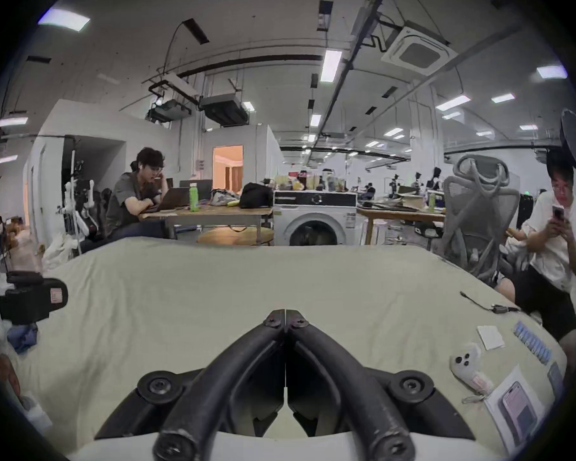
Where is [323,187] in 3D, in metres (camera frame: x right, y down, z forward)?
(0.267, -0.318, 1.320)

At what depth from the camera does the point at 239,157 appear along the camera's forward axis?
595.6 centimetres

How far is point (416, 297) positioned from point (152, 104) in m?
6.708

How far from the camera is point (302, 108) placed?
685.9cm

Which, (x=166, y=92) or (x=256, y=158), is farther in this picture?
(x=256, y=158)

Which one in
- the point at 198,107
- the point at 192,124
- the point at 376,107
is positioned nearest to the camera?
the point at 198,107

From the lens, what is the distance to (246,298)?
46.9 centimetres

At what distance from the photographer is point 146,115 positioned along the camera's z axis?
3.695 meters

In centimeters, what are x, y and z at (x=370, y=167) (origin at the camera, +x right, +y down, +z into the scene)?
(354.6, -267.4, 697.2)

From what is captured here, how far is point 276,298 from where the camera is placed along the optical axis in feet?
1.559

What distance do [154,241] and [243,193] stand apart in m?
0.672

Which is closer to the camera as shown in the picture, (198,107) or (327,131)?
(198,107)

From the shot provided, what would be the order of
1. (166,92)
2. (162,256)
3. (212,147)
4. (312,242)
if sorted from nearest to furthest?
(162,256), (312,242), (166,92), (212,147)

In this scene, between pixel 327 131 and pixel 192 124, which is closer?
pixel 192 124

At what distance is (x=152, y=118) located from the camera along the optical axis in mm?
3852

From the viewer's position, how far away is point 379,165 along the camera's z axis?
273.96 inches

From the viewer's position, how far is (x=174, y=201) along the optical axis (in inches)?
43.98

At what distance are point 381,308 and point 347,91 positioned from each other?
26.306 feet

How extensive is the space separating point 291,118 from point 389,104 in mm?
4414

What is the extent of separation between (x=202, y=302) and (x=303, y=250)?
0.568 meters

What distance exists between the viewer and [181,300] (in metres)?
0.423

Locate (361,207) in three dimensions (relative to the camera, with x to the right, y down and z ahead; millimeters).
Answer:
(535, -169, 1259)

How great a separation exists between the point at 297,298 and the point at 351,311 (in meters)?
0.150
